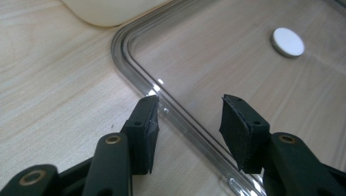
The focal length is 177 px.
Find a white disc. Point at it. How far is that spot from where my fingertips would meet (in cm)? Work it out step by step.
Where the fingertips would meet: pixel (189, 108), depth ≈ 11.2 cm
White disc: pixel (288, 42), depth ≈ 17.7 cm
Ahead = object depth − fingertip depth = 17.7 − 11.2 = 6.5 cm
Right of the fingertips ≈ 10.6 cm
Down from the fingertips ≈ -6.3 cm
Straight-line distance = √(ahead² + right² + down²) = √(6.5² + 10.6² + (-6.3)²) = 13.9 cm
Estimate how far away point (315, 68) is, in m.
0.18
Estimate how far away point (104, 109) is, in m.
0.11
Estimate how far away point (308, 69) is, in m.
0.18
